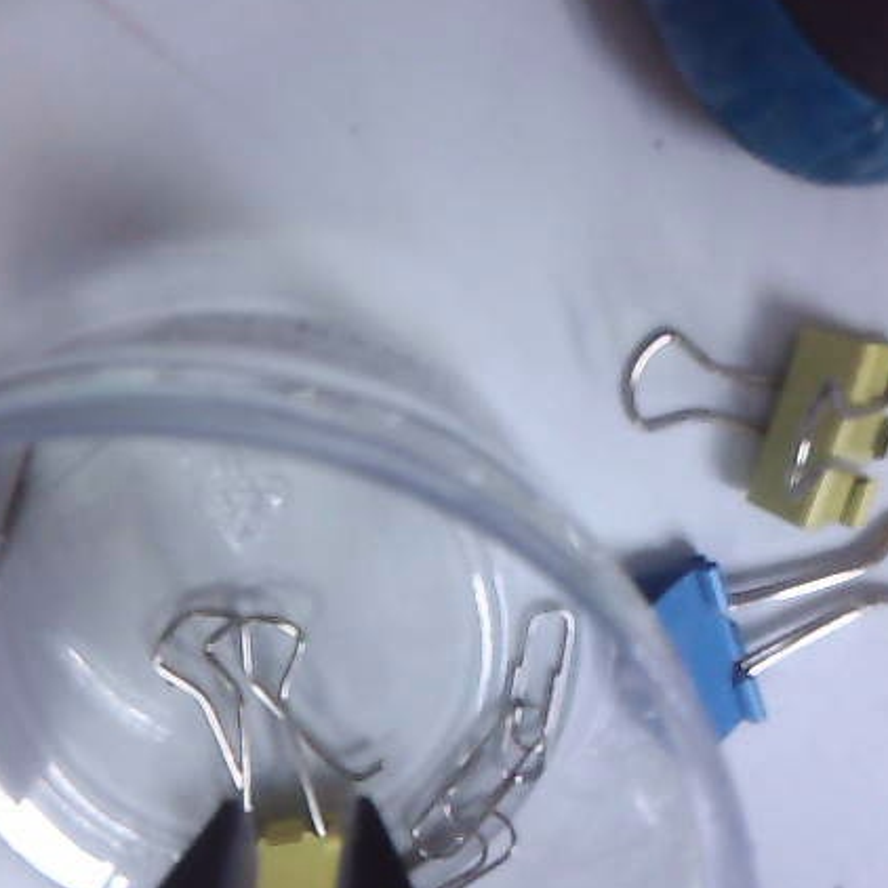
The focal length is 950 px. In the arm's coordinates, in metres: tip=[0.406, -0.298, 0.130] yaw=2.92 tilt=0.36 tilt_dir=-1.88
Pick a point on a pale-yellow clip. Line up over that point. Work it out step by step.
Pale-yellow clip: at (293, 884)
Going straight down, the gripper lands at: (323, 664)
Gap right in the picture ≈ -0.003 m
Gap up in the picture ≈ -0.027 m
Picture right, in the arm's axes = (cos(yaw), sin(yaw)) = (cos(2.92), sin(2.92)) = (-0.976, 0.220)
Picture up, in the arm's axes = (-sin(yaw), cos(yaw)) = (-0.220, -0.976)
Move = gap right × picture right + gap up × picture up = -0.003 × (-0.976, 0.220) + (-0.027) × (-0.220, -0.976) = (0.009, 0.026) m
New position = tip + move = (0.406, -0.298) + (0.009, 0.026) = (0.415, -0.272) m
Distance to move = √(0.009² + 0.026²) = 0.028 m
Already lined up (within 0.02 m)? 0.028 ≥ 0.02, so no
